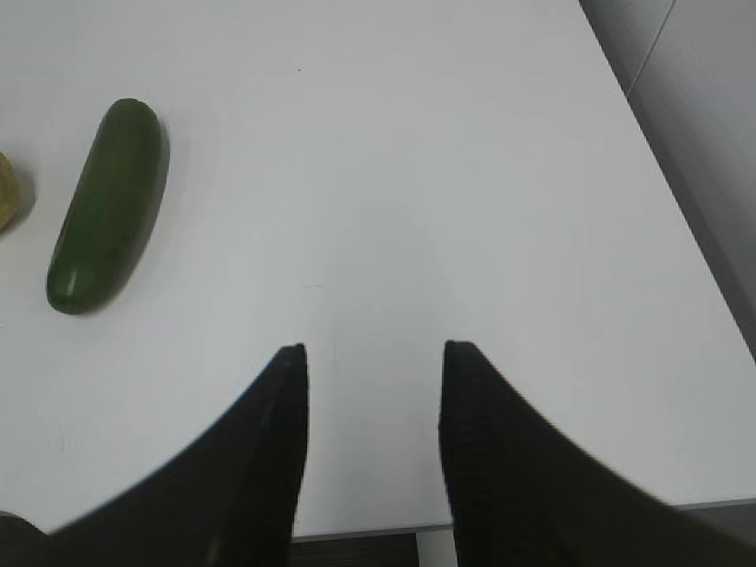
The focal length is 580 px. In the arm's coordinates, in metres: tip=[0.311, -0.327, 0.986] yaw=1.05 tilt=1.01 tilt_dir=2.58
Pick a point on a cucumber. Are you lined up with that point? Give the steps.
Cucumber: pixel (108, 204)
Where the gripper would land, going straight down: (342, 539)
Gap right in the image ≈ -0.155 m
Gap up in the image ≈ 0.196 m
Image right, in the arm's axes = (cos(yaw), sin(yaw)) = (cos(1.05), sin(1.05)) = (0.498, 0.867)
Image up, in the arm's axes = (-sin(yaw), cos(yaw)) = (-0.867, 0.498)
Move = gap right × image right + gap up × image up = -0.155 × (0.498, 0.867) + 0.196 × (-0.867, 0.498) = (-0.247, -0.037) m
Goal = tip + move = (0.311, -0.327) + (-0.247, -0.037) = (0.064, -0.364) m
Distance to move = √((-0.247)² + (-0.037)²) = 0.250 m
Lined up (within 0.02 m)? 0.250 ≥ 0.02, so no
